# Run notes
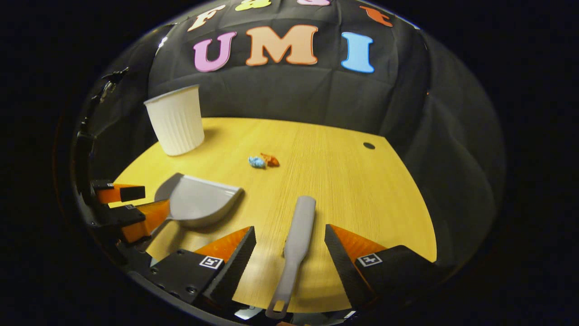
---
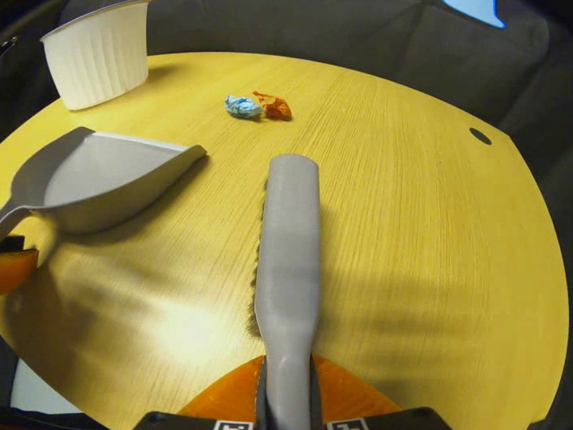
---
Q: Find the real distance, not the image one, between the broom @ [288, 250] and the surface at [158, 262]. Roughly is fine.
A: 11 cm.
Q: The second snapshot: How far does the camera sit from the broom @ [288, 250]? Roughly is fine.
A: 13 cm.
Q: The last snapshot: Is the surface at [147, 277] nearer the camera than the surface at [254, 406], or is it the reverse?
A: The surface at [254, 406].
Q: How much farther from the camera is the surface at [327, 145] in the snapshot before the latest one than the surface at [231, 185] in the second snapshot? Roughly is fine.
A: 28 cm.
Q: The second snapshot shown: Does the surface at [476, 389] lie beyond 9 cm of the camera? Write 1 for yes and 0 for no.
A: 1
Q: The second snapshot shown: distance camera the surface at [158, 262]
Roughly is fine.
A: 18 cm.
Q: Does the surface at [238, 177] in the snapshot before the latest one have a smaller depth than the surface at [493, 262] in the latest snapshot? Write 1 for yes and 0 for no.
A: 0
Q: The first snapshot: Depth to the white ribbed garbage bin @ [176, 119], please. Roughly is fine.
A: 34 cm.
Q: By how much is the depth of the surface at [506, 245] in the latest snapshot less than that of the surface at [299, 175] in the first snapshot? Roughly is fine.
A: 16 cm.
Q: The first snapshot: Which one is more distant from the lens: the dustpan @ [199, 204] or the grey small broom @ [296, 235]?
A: The dustpan.
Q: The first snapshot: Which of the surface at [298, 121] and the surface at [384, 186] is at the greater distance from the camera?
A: The surface at [298, 121].
